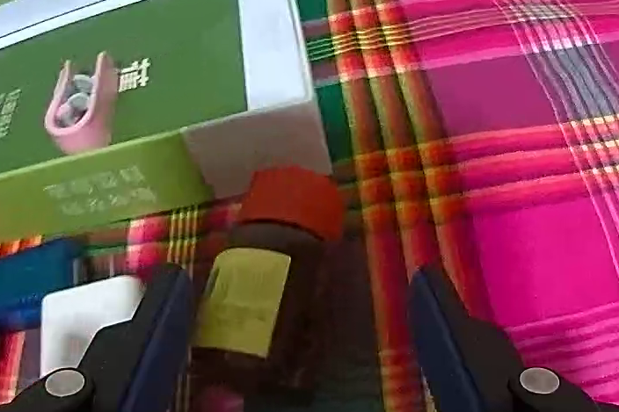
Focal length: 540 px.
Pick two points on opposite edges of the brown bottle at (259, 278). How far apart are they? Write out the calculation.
Actual span ≈ 2.6 cm
Endpoints: (212, 270), (323, 289)
Span in pixels = sqrt((323 - 212)^2 + (289 - 270)^2) = 113 px
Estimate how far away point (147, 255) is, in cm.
16.4
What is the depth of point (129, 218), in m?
0.17
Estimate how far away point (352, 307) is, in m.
0.14
